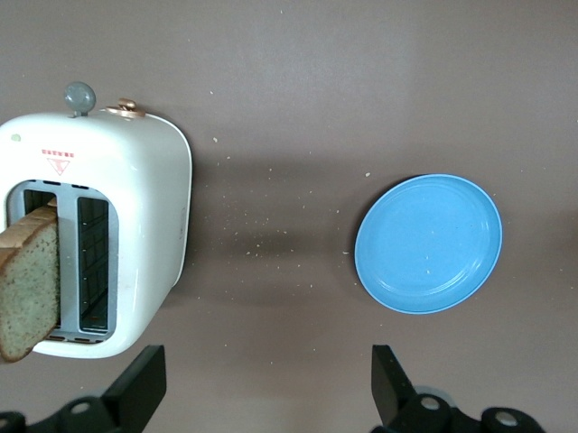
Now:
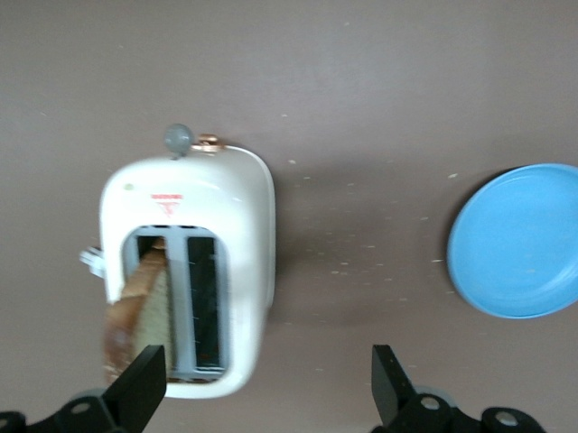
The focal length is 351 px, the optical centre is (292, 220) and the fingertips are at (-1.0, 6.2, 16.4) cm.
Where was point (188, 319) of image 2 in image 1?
[75, 279]
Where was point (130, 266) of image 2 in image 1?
[15, 218]
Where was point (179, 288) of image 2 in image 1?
[67, 246]
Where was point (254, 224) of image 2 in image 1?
[152, 194]
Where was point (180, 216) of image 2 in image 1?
[70, 174]
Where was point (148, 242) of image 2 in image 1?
[46, 198]
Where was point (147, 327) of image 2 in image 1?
[18, 280]
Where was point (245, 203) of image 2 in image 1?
[142, 172]
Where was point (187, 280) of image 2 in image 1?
[77, 239]
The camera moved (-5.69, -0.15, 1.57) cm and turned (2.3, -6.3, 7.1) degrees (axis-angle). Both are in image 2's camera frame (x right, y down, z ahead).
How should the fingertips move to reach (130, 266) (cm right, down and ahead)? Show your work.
Match in image 1: (15, 218)
Lens distortion: small
Corrected for the turn = (15, 218) rotated by (-2.3, 6.3, -7.1) degrees = (75, 261)
Parallax in x = 75 - 130 = -55 px
Pixels from centre = 75 - 292 = -217 px
Depth = (focal length * move right - pixels from centre * move ahead) / parallax = (351 * (-5.69) - (-217) * 1.57) / (-55) = (-1997.19 - (-340.69)) / (-55) = -1656.5 / (-55) = 30.1 cm
Right of the camera = (x - centre x) * depth / focal length = (130 - 292) * 30.1 / 351 = -13.9 cm
Down from the camera = (y - centre y) * depth / focal length = (266 - 220) * 30.1 / 351 = 3.9 cm
From the fingertips = (right, down, depth) - fingertips = (-13.9, 3.9, 30.1) - (-1.0, 6.2, 16.4) = (-12.9, -2.3, 13.7) cm
Between the fingers? no
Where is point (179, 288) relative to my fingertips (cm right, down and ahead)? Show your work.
Match in image 1: (67, 246)
Lens distortion: small
Corrected for the turn = (67, 246) rotated by (-2.3, 6.3, -7.1) degrees = (122, 282)
Parallax in x = 122 - 179 = -57 px
Pixels from centre = 122 - 292 = -170 px
Depth = (focal length * move right - pixels from centre * move ahead) / parallax = (351 * (-5.69) - (-170) * 1.57) / (-57) = (-1997.19 - (-266.9)) / (-57) = -1730.29 / (-57) = 30.4 cm
Right of the camera = (x - centre x) * depth / focal length = (179 - 292) * 30.4 / 351 = -9.8 cm
Down from the camera = (y - centre y) * depth / focal length = (288 - 220) * 30.4 / 351 = 5.9 cm
From the fingertips = (right, down, depth) - fingertips = (-9.8, 5.9, 30.4) - (-1.0, 6.2, 16.4) = (-8.8, -0.3, 14.0) cm
Between the fingers? no
